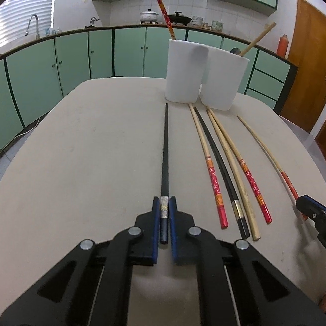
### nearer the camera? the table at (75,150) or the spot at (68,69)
Of the table at (75,150) and the spot at (68,69), the lower depth value goes to the table at (75,150).

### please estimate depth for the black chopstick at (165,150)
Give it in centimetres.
Relative to the camera, the black chopstick at (165,150) sits at a depth of 18 cm.

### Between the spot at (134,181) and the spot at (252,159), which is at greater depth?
Of the two, the spot at (134,181) and the spot at (252,159), the farther is the spot at (252,159).

